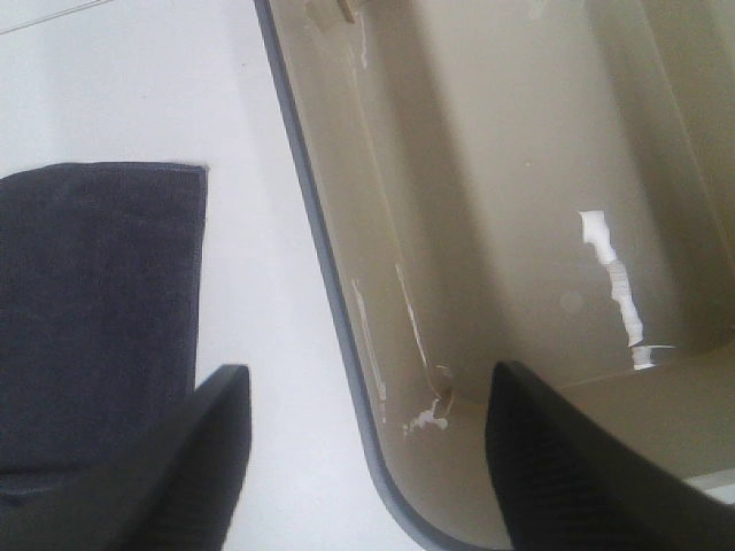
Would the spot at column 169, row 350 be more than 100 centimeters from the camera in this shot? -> no
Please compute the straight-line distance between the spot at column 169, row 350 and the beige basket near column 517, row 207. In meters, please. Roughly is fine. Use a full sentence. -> The estimated distance from the beige basket near column 517, row 207 to the spot at column 169, row 350 is 0.27 meters.
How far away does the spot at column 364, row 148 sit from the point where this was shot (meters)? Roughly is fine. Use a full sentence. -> Relative to the camera, the spot at column 364, row 148 sits at a depth of 0.41 meters.
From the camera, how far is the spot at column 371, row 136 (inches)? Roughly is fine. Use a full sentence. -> In this image, the depth of the spot at column 371, row 136 is roughly 16 inches.
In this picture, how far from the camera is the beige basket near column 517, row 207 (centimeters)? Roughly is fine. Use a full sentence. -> In this image, the depth of the beige basket near column 517, row 207 is roughly 39 centimeters.
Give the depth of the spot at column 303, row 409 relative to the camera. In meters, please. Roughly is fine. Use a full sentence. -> The distance between the lens and the spot at column 303, row 409 is 0.41 meters.
